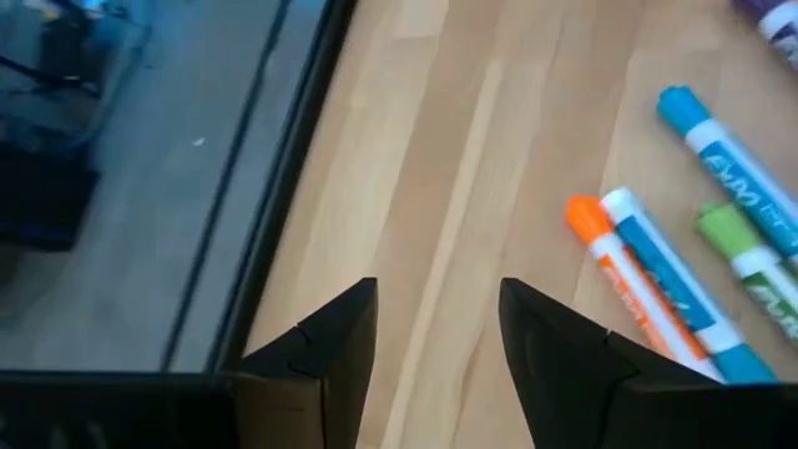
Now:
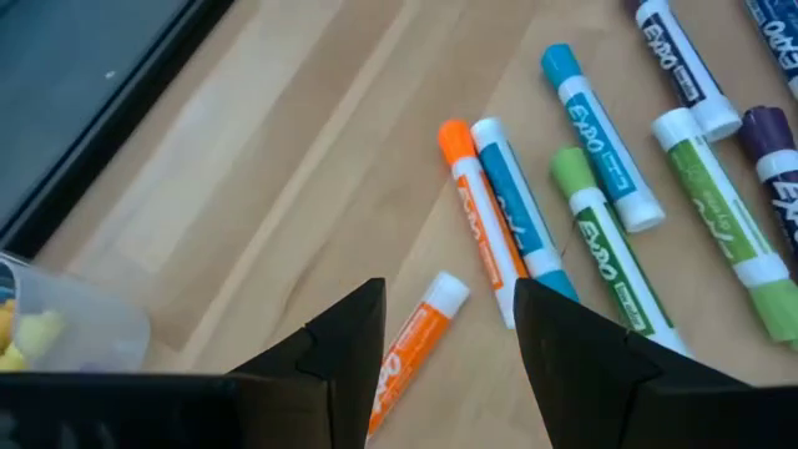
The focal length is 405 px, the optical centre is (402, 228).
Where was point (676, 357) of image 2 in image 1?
on the gripper
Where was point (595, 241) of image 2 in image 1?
[776, 308]
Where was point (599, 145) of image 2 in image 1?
[753, 198]
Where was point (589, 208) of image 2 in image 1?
[760, 273]
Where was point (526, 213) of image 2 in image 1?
[686, 287]
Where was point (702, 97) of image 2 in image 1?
out of view
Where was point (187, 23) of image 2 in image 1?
[295, 142]
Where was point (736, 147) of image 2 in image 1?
out of view
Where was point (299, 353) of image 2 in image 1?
on the gripper
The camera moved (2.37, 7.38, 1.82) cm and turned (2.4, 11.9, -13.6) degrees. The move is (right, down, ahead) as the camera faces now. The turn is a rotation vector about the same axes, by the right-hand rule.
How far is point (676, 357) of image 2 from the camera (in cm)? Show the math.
In image 1: it moves with the camera, so can't triangulate
Depth ≈ 6.3 cm
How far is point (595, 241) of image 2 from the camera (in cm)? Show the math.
In image 1: (776, 308)
Lens distortion: small
Corrected for the turn = (776, 308) rotated by (-2.4, -11.9, 13.6) degrees = (622, 379)
Parallax in y = 379 − 241 = 138 px
Pixels from centre = 379 − 228 = 151 px
Depth = (focal length × move down − pixels from centre × move ahead) ÷ parallax = (405 × 7.38 − 151 × 1.82) ÷ 138 = (2988.9 − 274.82) ÷ 138 = 2714.08 ÷ 138 = 19.7 cm
